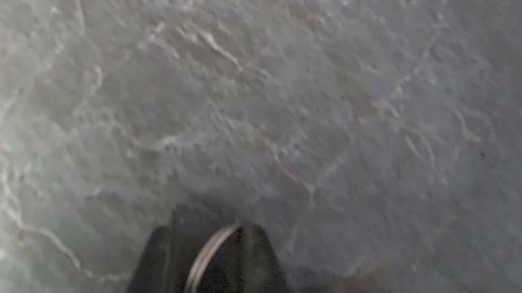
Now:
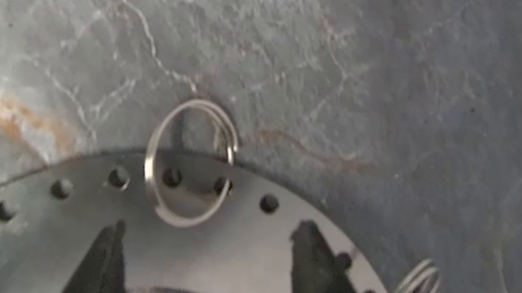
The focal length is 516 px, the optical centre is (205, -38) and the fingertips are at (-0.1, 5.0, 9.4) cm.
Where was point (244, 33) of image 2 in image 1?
[174, 197]
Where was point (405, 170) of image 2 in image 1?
[422, 256]
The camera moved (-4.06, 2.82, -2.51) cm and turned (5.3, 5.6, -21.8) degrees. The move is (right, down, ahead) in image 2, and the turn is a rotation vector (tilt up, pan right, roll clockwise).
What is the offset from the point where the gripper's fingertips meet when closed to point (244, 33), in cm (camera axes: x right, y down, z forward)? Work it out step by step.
Same point in image 1: (174, 197)
Lens distortion: small
With the camera's turn undone = (174, 197) rotated by (-5.3, -5.6, 21.8) degrees = (21, 221)
Parallax in x = 21 - 244 = -223 px
Pixels from centre = 21 - 205 = -184 px
Depth = (focal length * move right - pixels from centre * move ahead) / parallax = (516 * (-4.06) - (-184) * (-2.51)) / (-223) = (-2094.96 - 461.84) / (-223) = -2556.8 / (-223) = 11.5 cm
Right of the camera = (x - centre x) * depth / focal length = (244 - 205) * 11.5 / 516 = 0.9 cm
Down from the camera = (y - centre y) * depth / focal length = (33 - (-38)) * 11.5 / 516 = 1.6 cm
Offset = (right, down, depth) - fingertips = (0.9, 1.6, 11.5) - (-0.1, 5.0, 9.4) = (1.0, -3.4, 2.1) cm
Is that point where the fingertips would close? no
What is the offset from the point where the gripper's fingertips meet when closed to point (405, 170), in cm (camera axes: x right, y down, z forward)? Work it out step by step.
Same point in image 1: (422, 256)
Lens distortion: small
With the camera's turn undone = (422, 256) rotated by (-5.3, -5.6, 21.8) degrees = (241, 367)
Parallax in y = 367 - 170 = 197 px
Pixels from centre = 367 - (-38) = 405 px
Depth = (focal length * move down - pixels from centre * move ahead) / parallax = (516 * 2.82 - 405 * (-2.51)) / 197 = (1455.12 - (-1016.55)) / 197 = 2471.67 / 197 = 12.5 cm
Right of the camera ≈ 4.9 cm
Down from the camera ≈ 4.8 cm
Offset = (right, down, depth) - fingertips = (4.9, 4.8, 12.5) - (-0.1, 5.0, 9.4) = (5.0, -0.2, 3.1) cm
Is that point where the fingertips would close? no
